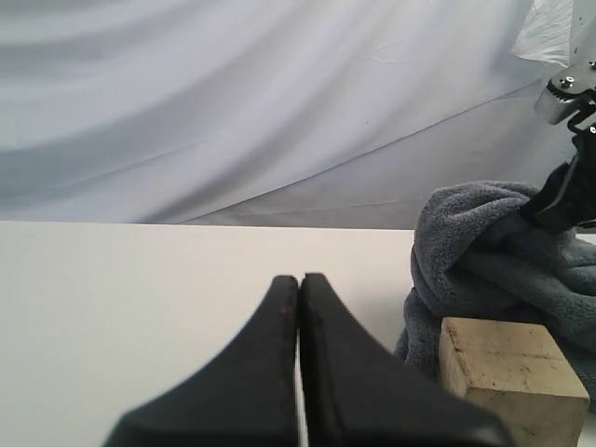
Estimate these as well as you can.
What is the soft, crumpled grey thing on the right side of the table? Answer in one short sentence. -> It is a piece of grey fabric, bunched up in a heap.
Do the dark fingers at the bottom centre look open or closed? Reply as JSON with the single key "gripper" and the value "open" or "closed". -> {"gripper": "closed"}
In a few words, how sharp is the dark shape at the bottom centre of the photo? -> Blurry and out of focus
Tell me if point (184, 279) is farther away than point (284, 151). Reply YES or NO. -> NO
